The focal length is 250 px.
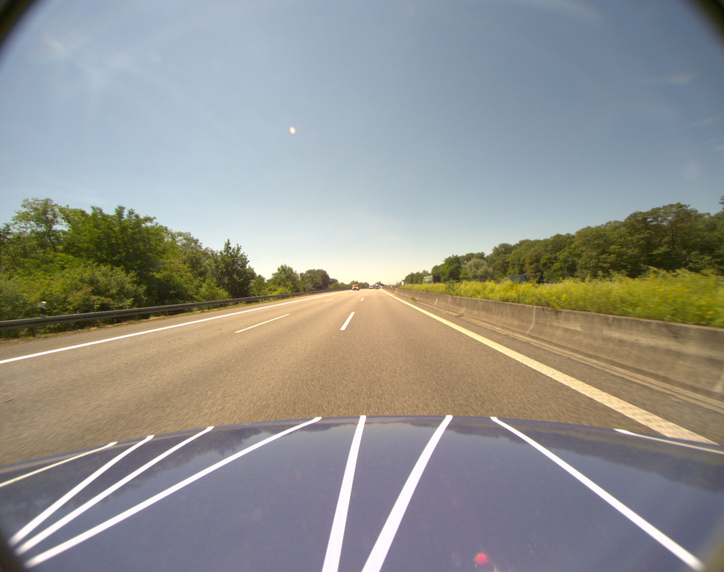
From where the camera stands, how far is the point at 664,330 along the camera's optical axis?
154 inches

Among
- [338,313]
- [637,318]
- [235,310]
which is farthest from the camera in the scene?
[235,310]

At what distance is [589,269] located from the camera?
7468 centimetres

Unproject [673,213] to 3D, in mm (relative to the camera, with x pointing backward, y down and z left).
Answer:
(-67086, -19876, -81684)

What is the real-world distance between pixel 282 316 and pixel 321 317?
8.71 feet

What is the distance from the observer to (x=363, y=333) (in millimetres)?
8748

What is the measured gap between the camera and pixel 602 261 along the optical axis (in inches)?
2923

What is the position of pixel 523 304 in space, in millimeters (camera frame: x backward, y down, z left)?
(-8150, 496, -5113)

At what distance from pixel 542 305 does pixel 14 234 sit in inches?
2293

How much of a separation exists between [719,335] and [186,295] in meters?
27.3

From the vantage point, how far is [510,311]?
7977 mm

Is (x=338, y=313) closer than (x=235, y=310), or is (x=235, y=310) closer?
(x=338, y=313)

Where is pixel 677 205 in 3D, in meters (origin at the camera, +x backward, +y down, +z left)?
(-65.90, -21.62, -81.39)

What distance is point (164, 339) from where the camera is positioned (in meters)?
8.89

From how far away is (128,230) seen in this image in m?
16.8

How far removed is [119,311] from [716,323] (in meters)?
20.7

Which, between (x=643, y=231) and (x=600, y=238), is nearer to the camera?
(x=643, y=231)

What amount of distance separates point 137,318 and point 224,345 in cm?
1040

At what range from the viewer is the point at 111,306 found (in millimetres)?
13428

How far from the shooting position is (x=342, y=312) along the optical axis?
15.6 m

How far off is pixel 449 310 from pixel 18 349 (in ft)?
54.6

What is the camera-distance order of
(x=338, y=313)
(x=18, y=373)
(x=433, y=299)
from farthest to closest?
1. (x=433, y=299)
2. (x=338, y=313)
3. (x=18, y=373)

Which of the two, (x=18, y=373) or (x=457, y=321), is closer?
(x=18, y=373)
